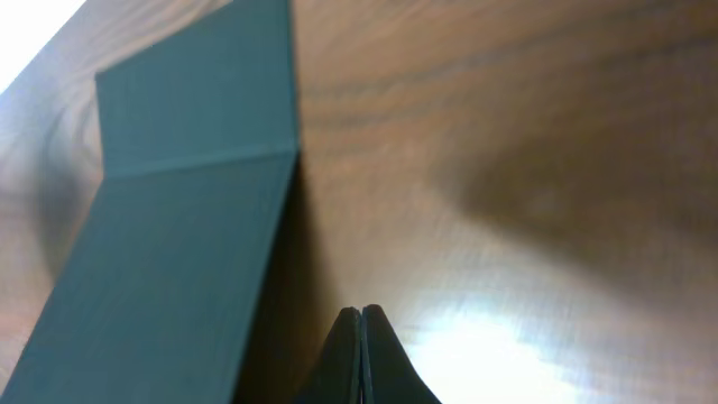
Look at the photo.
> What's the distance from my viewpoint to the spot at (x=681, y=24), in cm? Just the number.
9
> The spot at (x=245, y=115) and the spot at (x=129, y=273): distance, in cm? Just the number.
10
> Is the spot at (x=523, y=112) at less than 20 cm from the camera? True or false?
True
